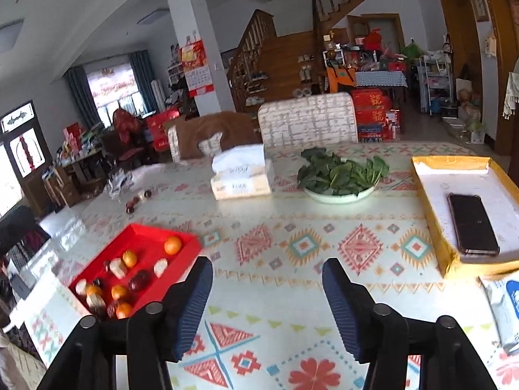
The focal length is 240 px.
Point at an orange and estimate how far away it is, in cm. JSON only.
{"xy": [173, 244], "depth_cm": 42.0}
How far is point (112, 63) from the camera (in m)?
4.816
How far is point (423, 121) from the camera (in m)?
2.747
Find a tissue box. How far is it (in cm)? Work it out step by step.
Pixel: (245, 181)
Opposite edges: (239, 167), (247, 196)
Size in pixels = sqrt((247 - 239)^2 + (196 - 167)^2) = 30 px
Physical size: about 7.1 cm
Depth = focal length * physical size / size in pixels = 240 * 7.1 / 30 = 56.8 cm
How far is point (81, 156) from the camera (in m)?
3.254
